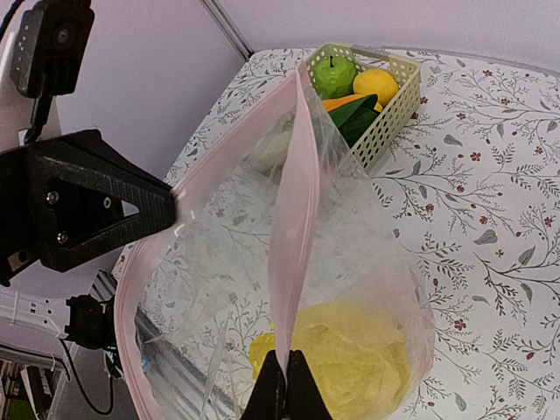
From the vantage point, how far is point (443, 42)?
0.470m

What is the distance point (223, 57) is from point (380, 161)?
0.584m

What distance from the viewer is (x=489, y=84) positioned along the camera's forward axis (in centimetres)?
40.1

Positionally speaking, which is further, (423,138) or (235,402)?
(423,138)

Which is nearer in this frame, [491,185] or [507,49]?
[491,185]

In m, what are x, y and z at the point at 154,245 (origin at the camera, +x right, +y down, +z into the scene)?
(-0.059, 0.017, 0.130)

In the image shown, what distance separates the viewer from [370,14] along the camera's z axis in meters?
0.506

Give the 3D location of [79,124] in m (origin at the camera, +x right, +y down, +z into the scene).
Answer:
(-0.434, -0.180, 0.522)

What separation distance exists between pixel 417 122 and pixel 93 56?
2.148ft

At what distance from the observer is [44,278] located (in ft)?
1.767

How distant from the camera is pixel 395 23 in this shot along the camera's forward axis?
0.493m

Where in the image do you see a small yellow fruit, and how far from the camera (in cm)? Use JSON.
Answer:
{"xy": [375, 85], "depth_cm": 43.2}

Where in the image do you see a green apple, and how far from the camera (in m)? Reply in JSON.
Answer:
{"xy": [333, 75], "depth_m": 0.474}

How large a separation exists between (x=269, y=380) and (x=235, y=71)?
34.79 inches

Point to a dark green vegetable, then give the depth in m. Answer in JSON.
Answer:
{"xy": [359, 113], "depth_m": 0.379}

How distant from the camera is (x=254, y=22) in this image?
68.4cm

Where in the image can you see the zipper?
(294, 219)

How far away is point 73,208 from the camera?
4.90 inches

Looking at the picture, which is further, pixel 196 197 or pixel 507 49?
pixel 507 49

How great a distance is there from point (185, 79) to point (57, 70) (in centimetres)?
66.6

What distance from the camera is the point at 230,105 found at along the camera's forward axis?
2.264 feet
